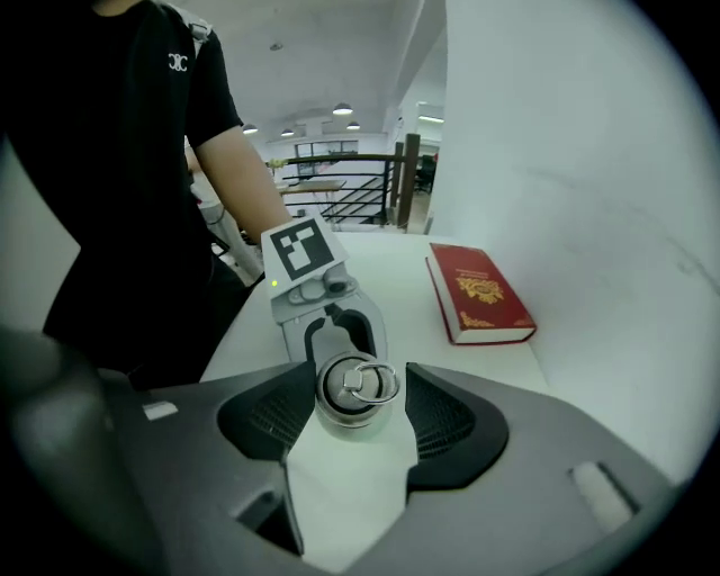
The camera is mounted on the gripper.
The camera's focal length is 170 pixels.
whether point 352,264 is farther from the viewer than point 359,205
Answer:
No
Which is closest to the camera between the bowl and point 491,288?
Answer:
No bowl visible
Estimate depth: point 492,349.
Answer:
About 24.2 cm
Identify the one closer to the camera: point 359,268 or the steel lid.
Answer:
The steel lid
